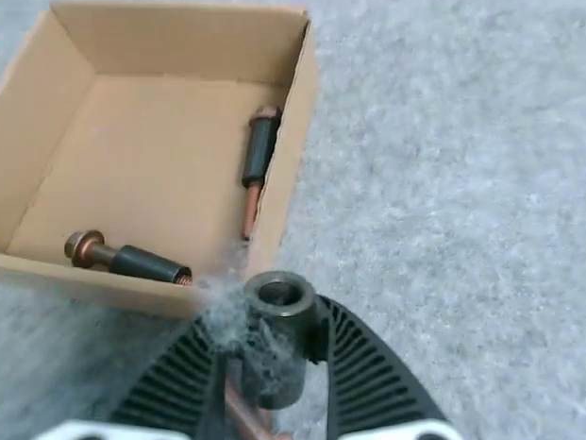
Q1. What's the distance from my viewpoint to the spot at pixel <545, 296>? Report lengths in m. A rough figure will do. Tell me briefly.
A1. I'd say 0.19 meters.

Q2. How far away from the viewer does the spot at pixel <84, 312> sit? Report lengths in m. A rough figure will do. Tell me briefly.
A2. The camera is 0.22 meters from the spot at pixel <84, 312>.

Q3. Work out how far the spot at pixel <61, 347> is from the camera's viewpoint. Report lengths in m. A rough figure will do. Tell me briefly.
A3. The depth is 0.21 meters.

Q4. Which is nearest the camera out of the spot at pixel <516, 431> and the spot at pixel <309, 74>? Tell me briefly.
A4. The nearer one is the spot at pixel <516, 431>.

